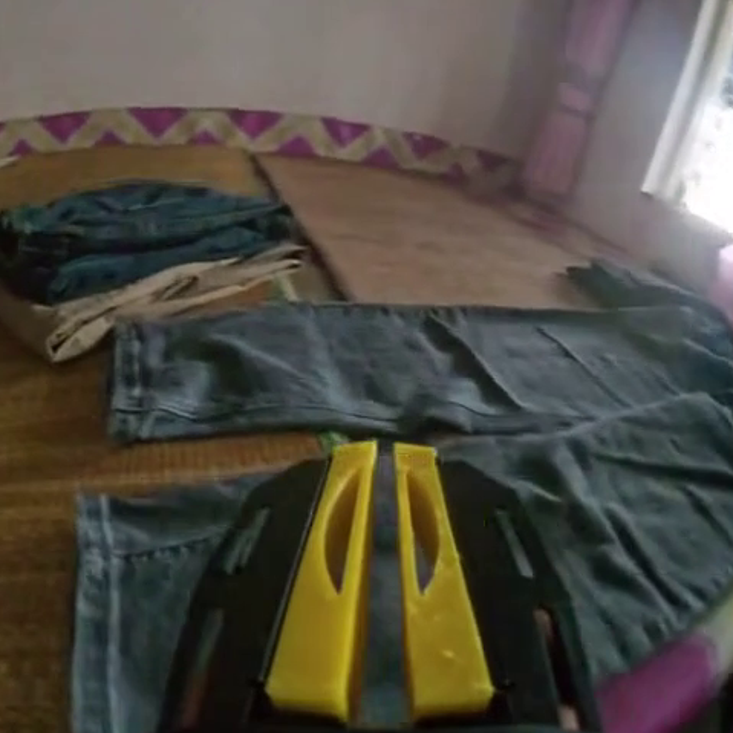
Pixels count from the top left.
distance from camera to the spot at pixel 465,450? -> The depth is 40.2 centimeters.
What's the z-distance of the spot at pixel 606,697 from the camera? -> Roughly 22.5 centimeters from the viewpoint.
In the actual world, the spot at pixel 363,430 is how far from the spot at pixel 34,329? -> It comes to 36.1 centimeters.
